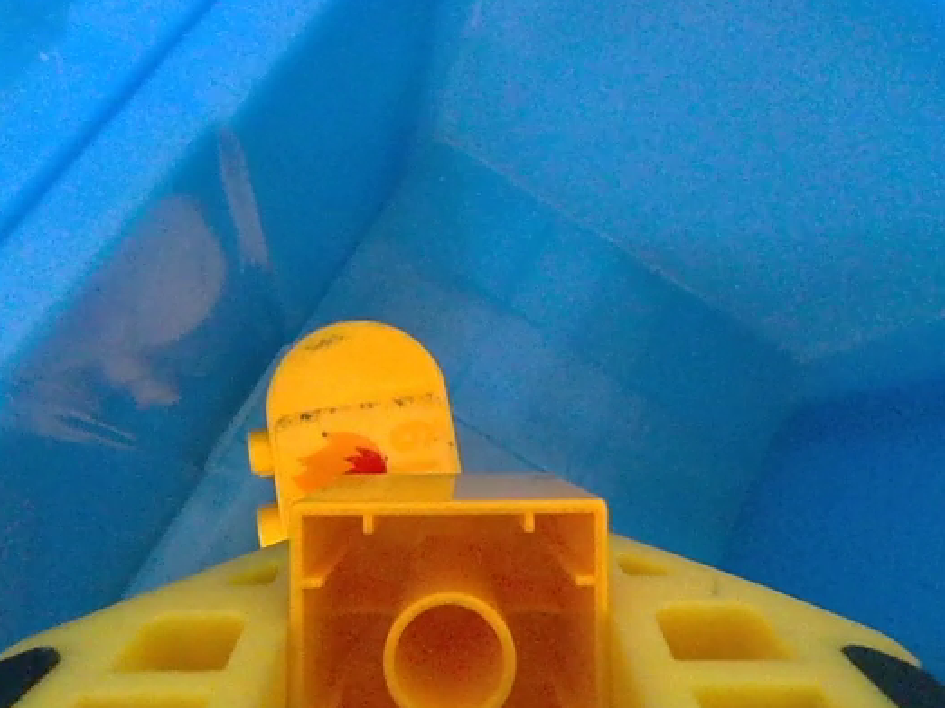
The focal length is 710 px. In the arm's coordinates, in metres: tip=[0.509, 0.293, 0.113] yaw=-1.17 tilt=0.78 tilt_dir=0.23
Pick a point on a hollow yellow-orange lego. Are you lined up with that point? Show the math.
Hollow yellow-orange lego: pixel (449, 658)
Spot straight below the gripper: (449, 573)
Error right in the image: about -0.003 m
Error up in the image: about -0.009 m
Image right, in the arm's axes = (cos(yaw), sin(yaw)) = (cos(-1.17), sin(-1.17)) = (0.390, -0.921)
Image up, in the arm's axes = (-sin(yaw), cos(yaw)) = (0.921, 0.390)
Move = error right * image right + error up * image up = -0.003 * (0.390, -0.921) + (-0.009) * (0.921, 0.390) = (-0.009, -0.001) m
Goal = tip + move = (0.509, 0.293) + (-0.009, -0.001) = (0.500, 0.292) m
Length of the move = sqrt((-0.009)^2 + (-0.001)^2) = 0.009 m
Lined up (within 0.02 m)? 0.009 < 0.02, so yes
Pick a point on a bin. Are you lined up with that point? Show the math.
Bin: pixel (674, 143)
Spot straight below the gripper: (449, 573)
Error right in the image: about 0.059 m
Error up in the image: about 0.087 m
Image right, in the arm's axes = (cos(yaw), sin(yaw)) = (cos(-1.17), sin(-1.17)) = (0.390, -0.921)
Image up, in the arm's axes = (-sin(yaw), cos(yaw)) = (0.921, 0.390)
Move = error right * image right + error up * image up = 0.059 * (0.390, -0.921) + 0.087 * (0.921, 0.390) = (0.103, -0.020) m
Goal = tip + move = (0.509, 0.293) + (0.103, -0.020) = (0.612, 0.273) m
Length of the move = sqrt(0.103^2 + (-0.020)^2) = 0.105 m
Lined up (within 0.02 m)? 0.105 >= 0.02, so no
